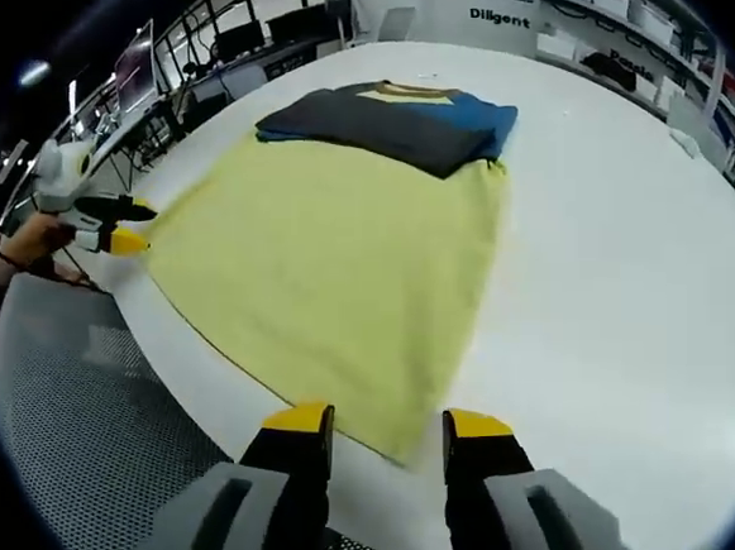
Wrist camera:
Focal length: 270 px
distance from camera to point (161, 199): 29.4 cm
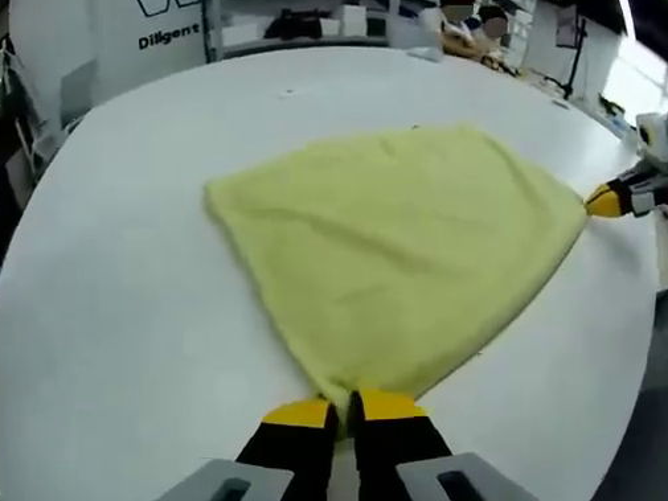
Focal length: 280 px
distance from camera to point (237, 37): 142.6 cm
